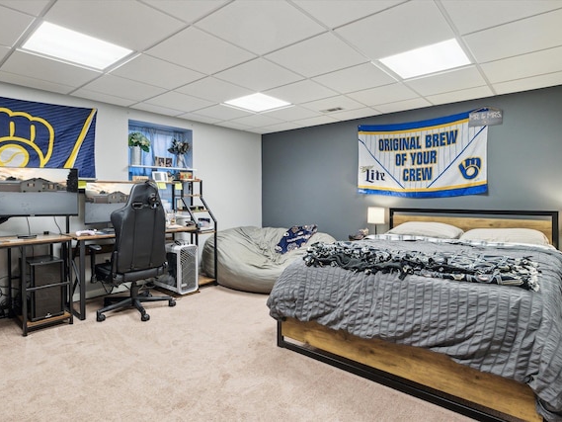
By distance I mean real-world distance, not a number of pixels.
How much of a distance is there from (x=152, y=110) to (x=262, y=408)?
383 cm

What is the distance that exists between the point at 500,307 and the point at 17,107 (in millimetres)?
4424

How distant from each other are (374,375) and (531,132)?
3.22m

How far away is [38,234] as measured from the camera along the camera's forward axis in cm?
358

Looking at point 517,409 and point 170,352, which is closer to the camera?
point 517,409

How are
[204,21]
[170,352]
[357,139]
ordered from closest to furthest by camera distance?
[204,21], [170,352], [357,139]

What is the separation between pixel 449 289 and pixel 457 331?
237 millimetres

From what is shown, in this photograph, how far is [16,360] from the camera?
2502mm

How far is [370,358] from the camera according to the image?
2212 millimetres

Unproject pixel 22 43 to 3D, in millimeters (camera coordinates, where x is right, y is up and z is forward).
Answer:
(-1901, 1227, 2538)

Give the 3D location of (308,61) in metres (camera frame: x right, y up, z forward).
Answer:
(0.23, 1.25, 2.91)

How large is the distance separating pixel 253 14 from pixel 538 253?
2.96 meters

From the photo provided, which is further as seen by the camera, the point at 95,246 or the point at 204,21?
the point at 95,246

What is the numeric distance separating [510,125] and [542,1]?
2.16 metres

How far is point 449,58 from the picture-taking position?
2.89m

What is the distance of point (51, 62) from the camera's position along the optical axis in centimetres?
287

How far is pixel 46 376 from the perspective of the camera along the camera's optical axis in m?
2.29

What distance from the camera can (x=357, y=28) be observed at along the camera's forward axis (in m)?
2.34

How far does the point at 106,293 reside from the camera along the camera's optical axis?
13.9ft

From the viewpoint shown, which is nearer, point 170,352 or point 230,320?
point 170,352

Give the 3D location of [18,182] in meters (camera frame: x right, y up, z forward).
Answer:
(-2.47, 0.27, 3.25)

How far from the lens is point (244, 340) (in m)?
2.86

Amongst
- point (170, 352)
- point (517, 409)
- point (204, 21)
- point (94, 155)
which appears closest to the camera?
point (517, 409)
